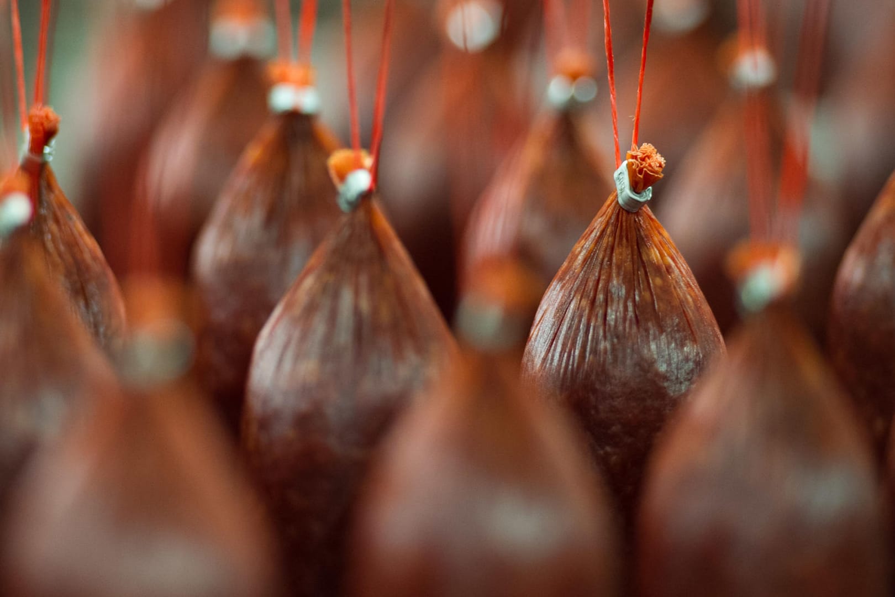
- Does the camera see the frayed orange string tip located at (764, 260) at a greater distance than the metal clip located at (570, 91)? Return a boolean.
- false
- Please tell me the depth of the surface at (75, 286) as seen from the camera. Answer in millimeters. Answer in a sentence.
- From the viewpoint of this photo, the surface at (75, 286) is 415 millimeters away.
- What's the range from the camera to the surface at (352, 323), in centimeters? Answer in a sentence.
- Seen from the camera, the surface at (352, 323) lies at a depth of 39.3 centimeters.
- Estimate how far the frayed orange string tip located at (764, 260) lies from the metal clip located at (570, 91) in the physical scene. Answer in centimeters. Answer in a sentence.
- The vector from the metal clip located at (570, 91) to the frayed orange string tip located at (764, 260) has a length of 14.1 centimeters.
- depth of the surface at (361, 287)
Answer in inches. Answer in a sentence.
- From the viewpoint of this photo, the surface at (361, 287) is 15.7 inches away.
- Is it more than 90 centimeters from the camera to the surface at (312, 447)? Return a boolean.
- false
